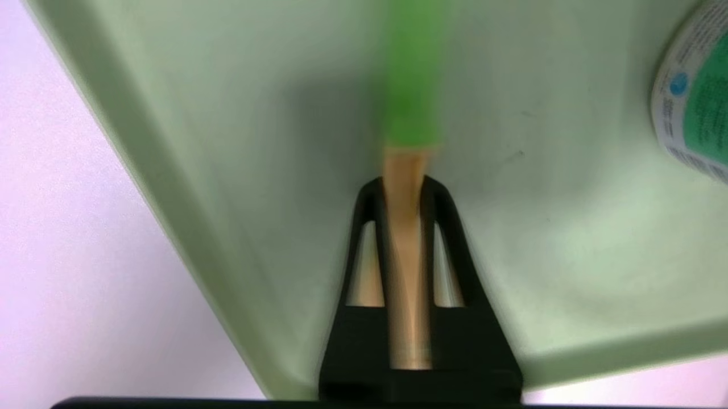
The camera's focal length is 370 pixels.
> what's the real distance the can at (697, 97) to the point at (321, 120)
Just about 3.9 inches.
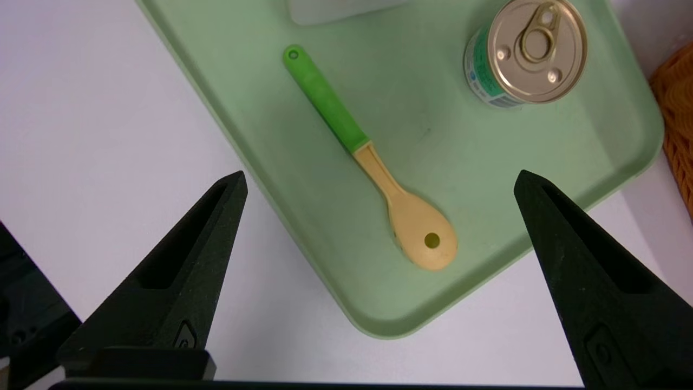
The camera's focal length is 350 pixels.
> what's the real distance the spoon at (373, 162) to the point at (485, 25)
Just about 4.3 inches.
